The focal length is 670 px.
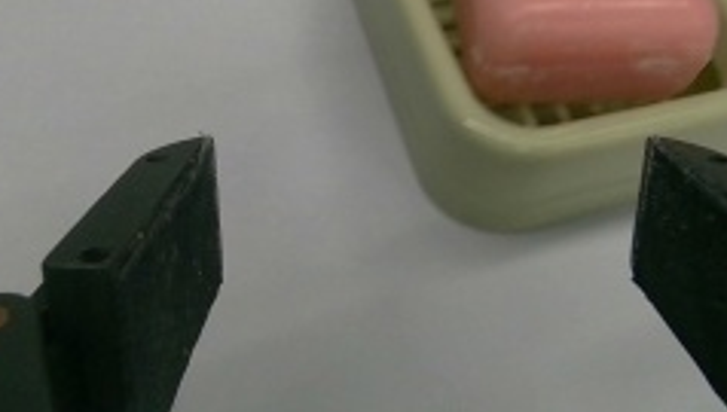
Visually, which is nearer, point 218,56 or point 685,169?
point 685,169

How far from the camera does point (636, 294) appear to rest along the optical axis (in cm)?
15.5

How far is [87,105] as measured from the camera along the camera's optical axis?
175 millimetres

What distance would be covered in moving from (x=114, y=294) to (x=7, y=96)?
13.5 centimetres

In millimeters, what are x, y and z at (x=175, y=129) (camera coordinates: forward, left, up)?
(172, 49, 20)

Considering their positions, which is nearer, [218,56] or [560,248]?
[560,248]

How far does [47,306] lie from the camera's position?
6.9cm

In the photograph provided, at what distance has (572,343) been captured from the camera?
5.87 inches

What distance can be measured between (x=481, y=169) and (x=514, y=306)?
0.033 metres

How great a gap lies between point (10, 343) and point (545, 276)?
0.120 metres

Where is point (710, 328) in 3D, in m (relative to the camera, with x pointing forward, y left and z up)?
(0.085, -0.043, -0.015)

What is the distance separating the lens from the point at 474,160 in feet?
0.464

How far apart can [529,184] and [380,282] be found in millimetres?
40

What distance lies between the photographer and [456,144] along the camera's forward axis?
14.3cm

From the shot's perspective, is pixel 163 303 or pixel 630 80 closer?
pixel 163 303

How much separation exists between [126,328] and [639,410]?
114 millimetres

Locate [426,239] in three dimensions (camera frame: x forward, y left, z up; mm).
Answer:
(160, -15, -8)

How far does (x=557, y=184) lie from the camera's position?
0.146 meters

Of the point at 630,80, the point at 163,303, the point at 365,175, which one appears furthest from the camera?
the point at 365,175

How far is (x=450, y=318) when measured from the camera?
0.495 ft

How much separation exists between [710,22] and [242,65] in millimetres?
117

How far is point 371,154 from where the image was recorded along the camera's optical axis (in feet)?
0.559

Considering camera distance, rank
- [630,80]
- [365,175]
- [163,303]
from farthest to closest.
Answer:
[365,175]
[630,80]
[163,303]
